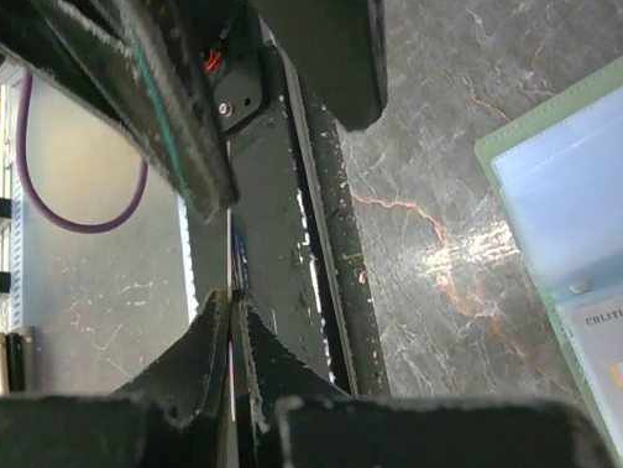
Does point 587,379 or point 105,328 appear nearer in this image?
point 587,379

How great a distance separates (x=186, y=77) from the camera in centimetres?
8.8

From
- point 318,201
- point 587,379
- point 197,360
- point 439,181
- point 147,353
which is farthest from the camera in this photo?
point 147,353

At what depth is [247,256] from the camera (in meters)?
0.373

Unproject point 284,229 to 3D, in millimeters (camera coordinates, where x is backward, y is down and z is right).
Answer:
(-355, -3, -19)

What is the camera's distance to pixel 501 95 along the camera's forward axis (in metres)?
0.275

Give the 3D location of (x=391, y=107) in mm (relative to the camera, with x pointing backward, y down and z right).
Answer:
(-315, -72, 44)

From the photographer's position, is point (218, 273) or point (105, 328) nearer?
point (218, 273)

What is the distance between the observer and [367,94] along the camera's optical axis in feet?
0.408

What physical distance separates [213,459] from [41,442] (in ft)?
0.071

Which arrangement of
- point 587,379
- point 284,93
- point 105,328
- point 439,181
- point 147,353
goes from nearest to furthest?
point 587,379
point 439,181
point 284,93
point 147,353
point 105,328

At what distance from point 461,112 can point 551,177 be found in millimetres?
62

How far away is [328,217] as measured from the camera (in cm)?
33.7

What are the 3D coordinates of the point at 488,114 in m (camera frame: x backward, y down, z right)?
(-0.277, -0.059, 0.086)

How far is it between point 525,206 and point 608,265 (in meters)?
0.041

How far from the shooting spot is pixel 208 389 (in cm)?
7.7

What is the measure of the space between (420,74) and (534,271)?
4.93 inches

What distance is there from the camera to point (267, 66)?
0.384 m

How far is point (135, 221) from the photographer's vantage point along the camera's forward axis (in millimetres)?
481

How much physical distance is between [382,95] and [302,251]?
0.223m

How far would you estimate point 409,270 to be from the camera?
0.293 m

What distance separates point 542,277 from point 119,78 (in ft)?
0.664

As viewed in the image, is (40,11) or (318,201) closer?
(40,11)
